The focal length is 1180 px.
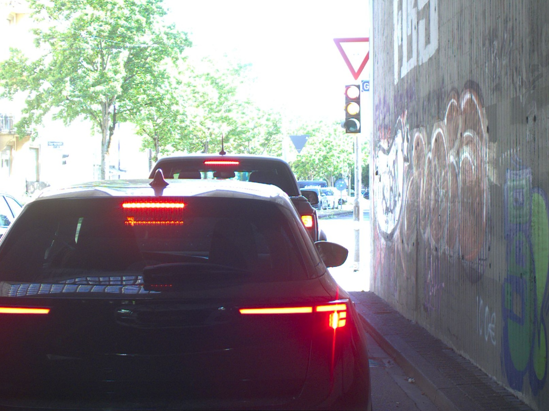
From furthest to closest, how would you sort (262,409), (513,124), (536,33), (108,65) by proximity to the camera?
(108,65), (513,124), (536,33), (262,409)

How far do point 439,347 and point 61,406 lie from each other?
21.7ft

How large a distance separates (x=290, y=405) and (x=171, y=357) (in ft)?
1.58

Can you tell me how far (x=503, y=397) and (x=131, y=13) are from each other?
4970 cm

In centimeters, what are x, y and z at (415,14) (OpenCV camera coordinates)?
(152, -206, 1270)

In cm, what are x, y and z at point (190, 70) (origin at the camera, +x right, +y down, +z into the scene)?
(-478, -765, 6704)

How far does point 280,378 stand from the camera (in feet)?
14.0

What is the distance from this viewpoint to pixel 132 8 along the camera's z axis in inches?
2154

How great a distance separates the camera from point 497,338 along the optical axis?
872 centimetres

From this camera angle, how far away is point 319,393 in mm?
4444

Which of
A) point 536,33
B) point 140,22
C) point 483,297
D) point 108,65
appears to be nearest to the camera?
point 536,33

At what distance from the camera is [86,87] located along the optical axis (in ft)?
177

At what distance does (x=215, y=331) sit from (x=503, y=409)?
12.6 ft

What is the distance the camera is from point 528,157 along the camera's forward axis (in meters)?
7.67

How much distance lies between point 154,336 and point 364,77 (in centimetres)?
1565

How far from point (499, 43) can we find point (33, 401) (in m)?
5.30

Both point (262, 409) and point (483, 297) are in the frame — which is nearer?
point (262, 409)

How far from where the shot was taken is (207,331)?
4.31 meters

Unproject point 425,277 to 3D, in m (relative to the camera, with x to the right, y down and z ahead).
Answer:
(1.54, 0.72, 11.96)

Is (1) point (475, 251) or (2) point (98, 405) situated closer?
(2) point (98, 405)

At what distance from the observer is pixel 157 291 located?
448cm

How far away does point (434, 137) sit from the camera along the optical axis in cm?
1135
